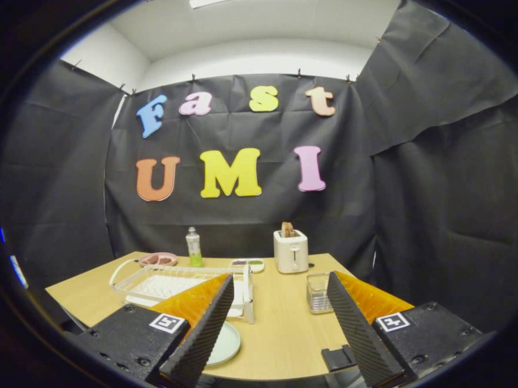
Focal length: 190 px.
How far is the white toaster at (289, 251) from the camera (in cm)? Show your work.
Actual size: about 13.1 cm
Opposite edges: (274, 252), (307, 251)
Apparent size = sqrt((307 - 274)^2 + (252 - 251)^2) = 33 px
Depth = focal length * actual size / apparent size = 190 * 13.1 / 33 = 75.4 cm
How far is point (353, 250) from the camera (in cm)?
113.1
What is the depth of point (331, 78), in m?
1.195
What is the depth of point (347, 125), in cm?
118.2
